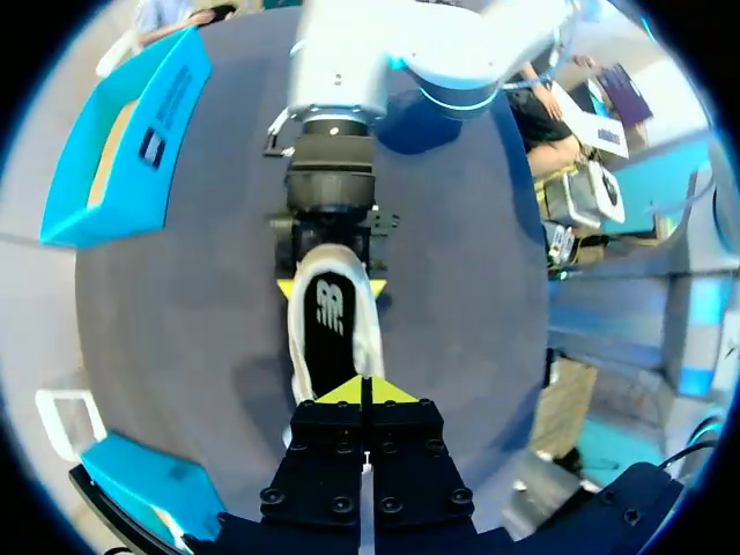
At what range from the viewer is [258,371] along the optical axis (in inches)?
11.47

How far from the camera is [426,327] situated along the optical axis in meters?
0.326

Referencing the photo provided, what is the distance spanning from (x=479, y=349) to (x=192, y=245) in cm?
45.2

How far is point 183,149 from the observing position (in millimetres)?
277

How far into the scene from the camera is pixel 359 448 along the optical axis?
0.218ft

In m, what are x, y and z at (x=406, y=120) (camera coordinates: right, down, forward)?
(0.062, -0.263, 0.332)

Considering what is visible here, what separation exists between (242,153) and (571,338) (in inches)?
35.88

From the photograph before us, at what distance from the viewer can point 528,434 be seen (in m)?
0.351

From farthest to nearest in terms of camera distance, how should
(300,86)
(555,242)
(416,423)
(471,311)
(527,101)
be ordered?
(555,242)
(527,101)
(471,311)
(300,86)
(416,423)

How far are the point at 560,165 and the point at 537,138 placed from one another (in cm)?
16.7

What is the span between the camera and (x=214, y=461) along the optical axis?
26.9 centimetres

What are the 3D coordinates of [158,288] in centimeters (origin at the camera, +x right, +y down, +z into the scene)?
(-31.8, 0.9, 27.1)

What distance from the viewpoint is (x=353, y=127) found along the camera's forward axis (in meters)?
0.181

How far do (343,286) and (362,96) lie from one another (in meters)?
0.195

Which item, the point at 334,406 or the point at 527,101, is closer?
the point at 334,406

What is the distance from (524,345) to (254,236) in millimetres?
455

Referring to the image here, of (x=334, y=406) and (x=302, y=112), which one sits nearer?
(x=334, y=406)

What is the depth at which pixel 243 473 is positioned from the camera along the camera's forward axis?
27.6cm

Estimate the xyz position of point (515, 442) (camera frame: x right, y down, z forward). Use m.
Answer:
(0.294, 0.320, 0.346)

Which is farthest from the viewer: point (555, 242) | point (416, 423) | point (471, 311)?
point (555, 242)

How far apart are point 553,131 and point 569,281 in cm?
65.9

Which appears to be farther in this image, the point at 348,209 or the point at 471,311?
the point at 471,311

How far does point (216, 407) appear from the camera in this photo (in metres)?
0.278
